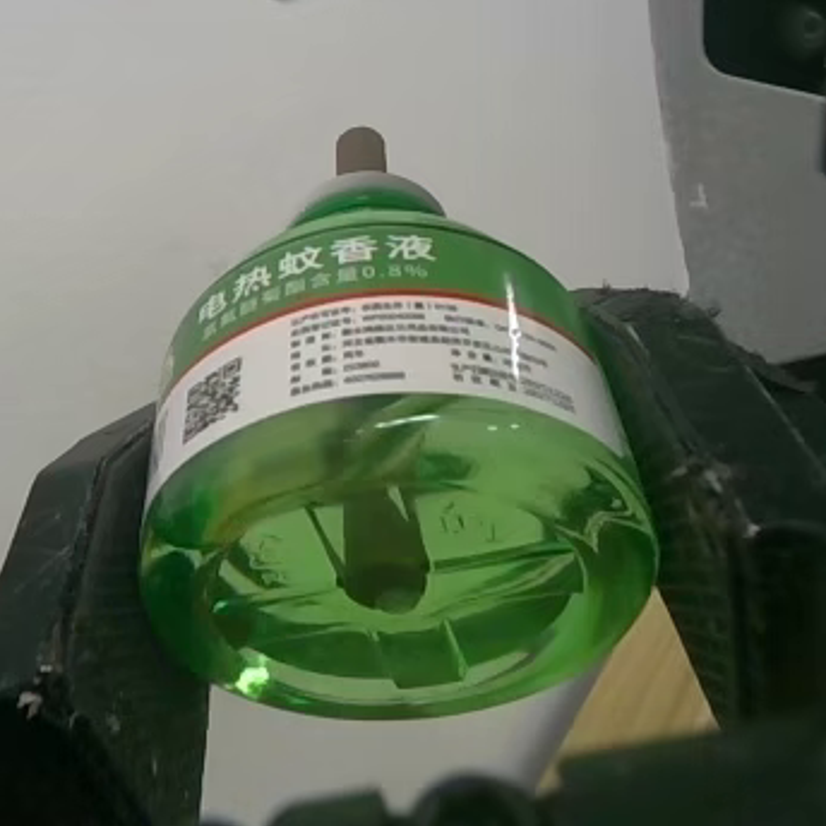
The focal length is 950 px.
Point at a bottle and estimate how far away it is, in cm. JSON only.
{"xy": [397, 529], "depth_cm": 7.3}
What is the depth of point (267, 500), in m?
0.071
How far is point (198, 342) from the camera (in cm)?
8.0
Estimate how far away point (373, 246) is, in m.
0.078
